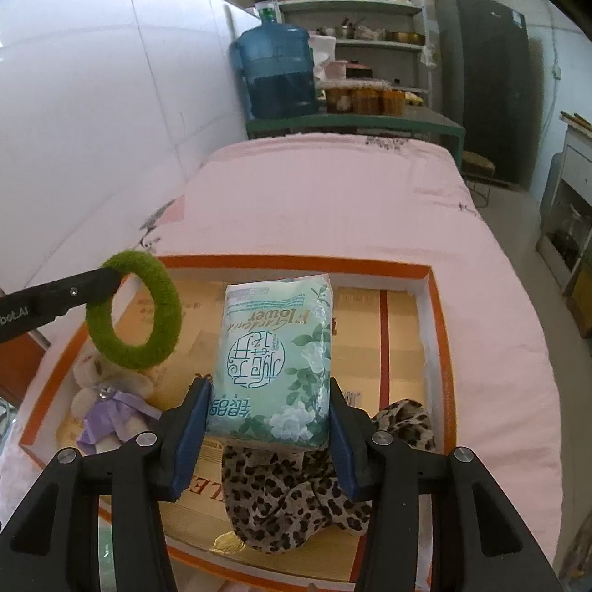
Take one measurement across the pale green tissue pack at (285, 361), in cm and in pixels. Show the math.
Real span ≈ 4.6 cm
Edge pixels: (217, 359), (329, 363)
Span in the image = √((329 − 217)² + (363 − 359)²) = 112 px
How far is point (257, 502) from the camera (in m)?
0.117
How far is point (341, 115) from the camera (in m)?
0.759
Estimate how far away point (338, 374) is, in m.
0.184
